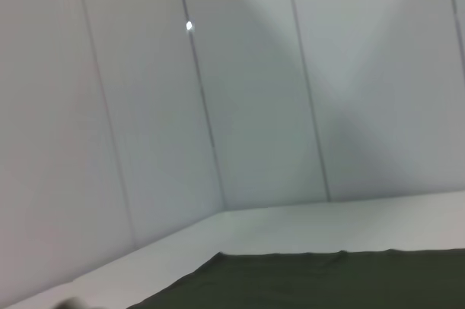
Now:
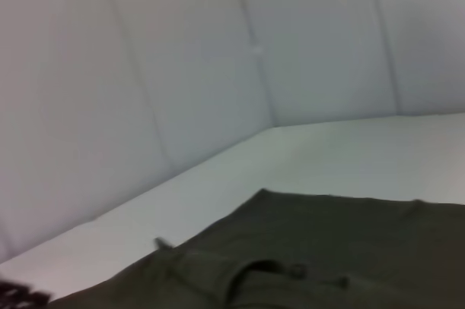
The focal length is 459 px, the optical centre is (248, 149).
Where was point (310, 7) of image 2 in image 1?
[257, 114]
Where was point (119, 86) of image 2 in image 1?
[98, 167]
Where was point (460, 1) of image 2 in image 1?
[369, 116]
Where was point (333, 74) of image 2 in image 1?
[275, 167]
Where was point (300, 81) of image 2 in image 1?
[247, 172]
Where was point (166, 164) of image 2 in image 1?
[130, 238]
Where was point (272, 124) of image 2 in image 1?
[221, 209]
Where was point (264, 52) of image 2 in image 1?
[217, 147]
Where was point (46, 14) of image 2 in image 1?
[46, 105]
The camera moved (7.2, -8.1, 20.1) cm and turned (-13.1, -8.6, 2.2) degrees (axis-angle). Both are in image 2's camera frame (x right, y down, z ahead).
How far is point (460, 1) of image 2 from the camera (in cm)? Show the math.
Same point in image 1: (369, 116)
Lens distortion: small
Without the rotation = (369, 116) rotated by (13.1, 8.6, -2.2) degrees = (451, -5)
Parallax in x = 451 - 460 = -9 px, too small to triangulate
Depth ≈ 88.2 cm
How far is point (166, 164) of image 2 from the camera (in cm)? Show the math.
Same point in image 1: (130, 238)
Lens distortion: small
Without the rotation = (130, 238) rotated by (13.1, 8.6, -2.2) degrees = (204, 134)
Parallax in x = 204 - 166 = 38 px
Pixels from centre = 204 - 248 = -44 px
Depth = (focal length * move right - pixels from centre * move ahead) / parallax = (459 * 7.2 - (-44) * 20.1) / 38 = (3304.8 - (-884.4)) / 38 = 4189.2 / 38 = 110.2 cm
